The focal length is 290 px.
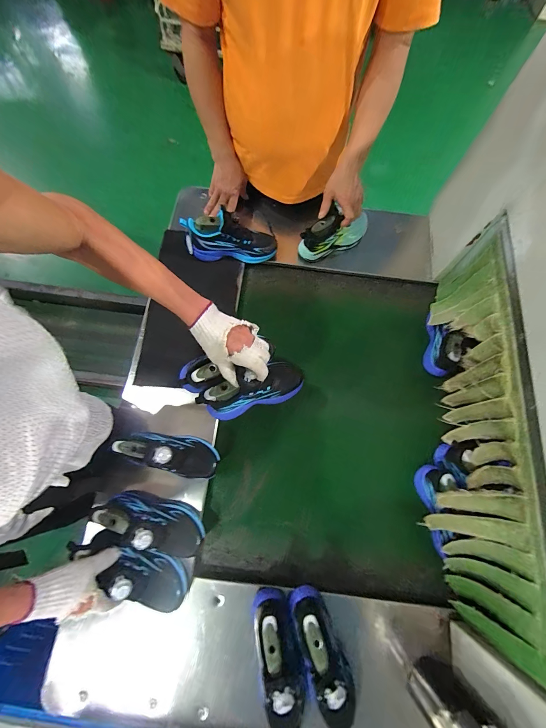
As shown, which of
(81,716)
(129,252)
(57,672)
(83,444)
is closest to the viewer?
(129,252)

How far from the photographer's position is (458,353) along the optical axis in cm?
67.1

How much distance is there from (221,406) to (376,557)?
1.603 feet

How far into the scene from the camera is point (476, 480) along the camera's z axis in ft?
1.875

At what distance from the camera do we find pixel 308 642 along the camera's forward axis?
49.9 centimetres

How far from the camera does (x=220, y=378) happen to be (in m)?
0.555

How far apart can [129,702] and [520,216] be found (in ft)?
3.992

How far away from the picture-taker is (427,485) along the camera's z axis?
0.637 metres

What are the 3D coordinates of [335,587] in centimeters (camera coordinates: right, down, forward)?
(13.3, 47.3, 61.3)

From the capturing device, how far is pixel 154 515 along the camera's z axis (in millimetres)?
570

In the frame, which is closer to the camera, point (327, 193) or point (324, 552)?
point (324, 552)

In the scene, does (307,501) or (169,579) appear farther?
(307,501)

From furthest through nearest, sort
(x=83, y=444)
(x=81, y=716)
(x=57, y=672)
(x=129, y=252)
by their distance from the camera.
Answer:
(x=57, y=672) → (x=81, y=716) → (x=83, y=444) → (x=129, y=252)

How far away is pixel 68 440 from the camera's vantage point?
44.7 centimetres

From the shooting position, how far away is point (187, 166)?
1.907m

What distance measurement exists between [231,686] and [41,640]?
587mm

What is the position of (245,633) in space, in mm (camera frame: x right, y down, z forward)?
(-54, 526, 563)

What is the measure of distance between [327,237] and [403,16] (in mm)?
403

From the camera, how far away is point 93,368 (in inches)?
45.47

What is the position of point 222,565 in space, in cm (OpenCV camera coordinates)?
(-10.7, 43.1, 61.9)

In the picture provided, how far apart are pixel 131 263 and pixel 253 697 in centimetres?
78.4

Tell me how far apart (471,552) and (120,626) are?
0.912 metres

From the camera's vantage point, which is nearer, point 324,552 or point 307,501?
point 324,552
